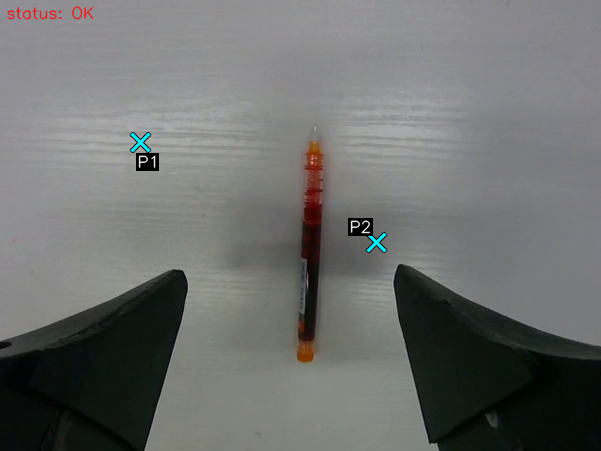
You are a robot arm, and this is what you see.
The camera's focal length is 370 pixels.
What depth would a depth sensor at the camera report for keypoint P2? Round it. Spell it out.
nineteen centimetres
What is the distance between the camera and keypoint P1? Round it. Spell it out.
nineteen centimetres
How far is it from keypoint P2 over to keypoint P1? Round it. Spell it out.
thirteen centimetres
